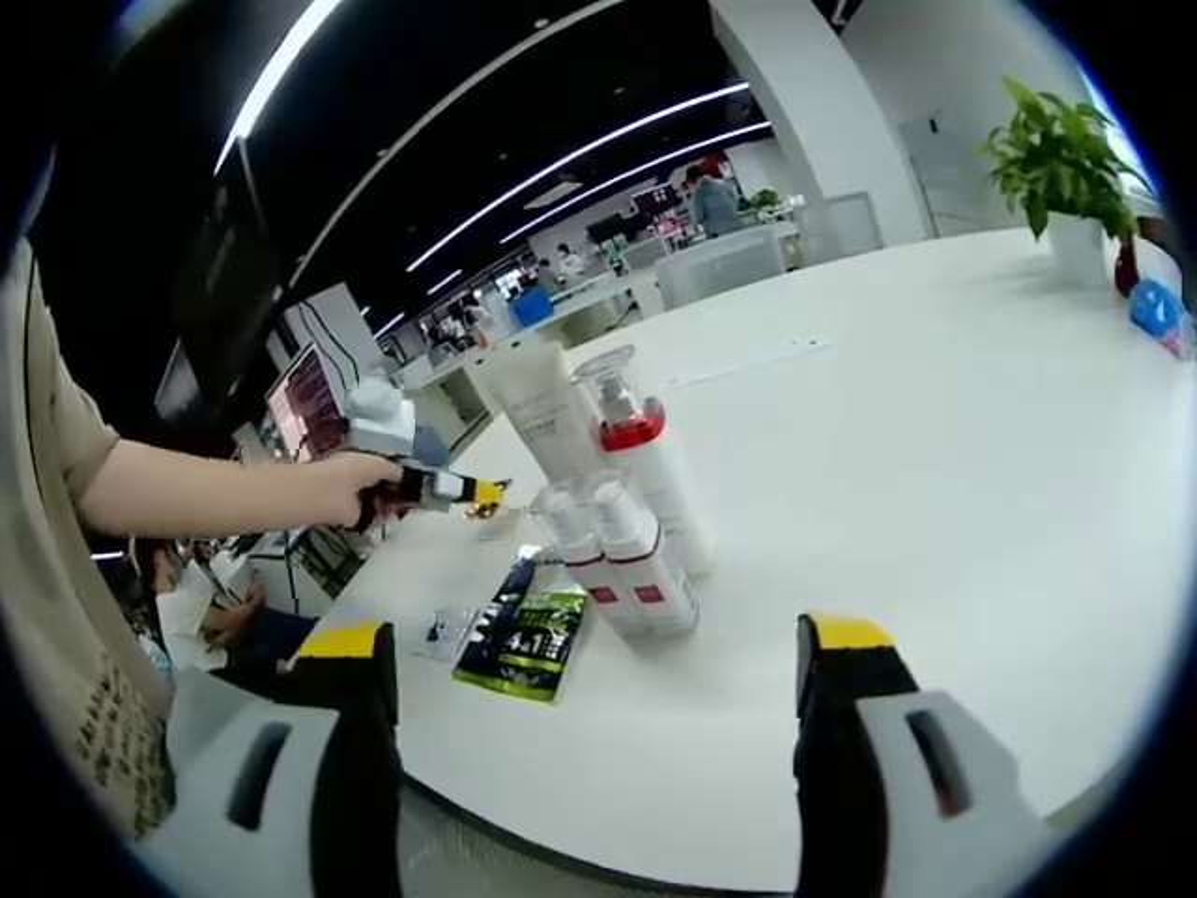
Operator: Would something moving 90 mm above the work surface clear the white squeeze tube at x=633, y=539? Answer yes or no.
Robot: no
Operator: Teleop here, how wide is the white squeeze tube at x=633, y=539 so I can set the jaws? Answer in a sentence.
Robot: My estimate is 30 mm.
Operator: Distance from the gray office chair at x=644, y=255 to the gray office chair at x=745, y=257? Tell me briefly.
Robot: Close to 2288 mm.
